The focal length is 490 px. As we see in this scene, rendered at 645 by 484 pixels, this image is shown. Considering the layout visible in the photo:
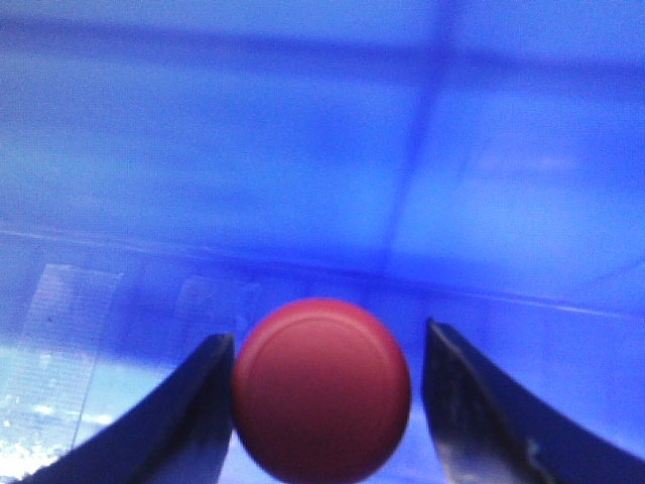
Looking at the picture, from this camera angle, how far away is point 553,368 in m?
0.176

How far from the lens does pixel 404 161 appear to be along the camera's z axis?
0.099 metres

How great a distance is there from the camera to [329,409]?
10.1 centimetres

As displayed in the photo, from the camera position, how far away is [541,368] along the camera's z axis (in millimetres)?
176

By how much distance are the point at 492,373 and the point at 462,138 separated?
42mm

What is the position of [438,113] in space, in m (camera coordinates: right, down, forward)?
(0.020, -0.019, 0.082)

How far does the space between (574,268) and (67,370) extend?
0.174m

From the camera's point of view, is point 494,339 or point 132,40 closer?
point 132,40

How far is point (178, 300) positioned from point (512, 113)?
0.145m

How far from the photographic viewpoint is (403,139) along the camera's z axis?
0.299 feet

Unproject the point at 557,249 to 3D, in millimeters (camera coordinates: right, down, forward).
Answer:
(62, 5, 130)

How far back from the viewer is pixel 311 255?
167 mm

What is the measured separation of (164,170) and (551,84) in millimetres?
85

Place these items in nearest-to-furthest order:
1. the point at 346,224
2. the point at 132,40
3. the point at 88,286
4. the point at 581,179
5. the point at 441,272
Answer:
the point at 132,40 → the point at 581,179 → the point at 346,224 → the point at 441,272 → the point at 88,286

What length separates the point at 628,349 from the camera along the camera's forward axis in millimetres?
176

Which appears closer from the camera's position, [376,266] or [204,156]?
[204,156]

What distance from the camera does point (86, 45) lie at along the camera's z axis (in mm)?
78

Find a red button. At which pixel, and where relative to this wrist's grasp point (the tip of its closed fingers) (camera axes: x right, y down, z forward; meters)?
(320, 387), offset (-0.003, 0.000, -0.014)
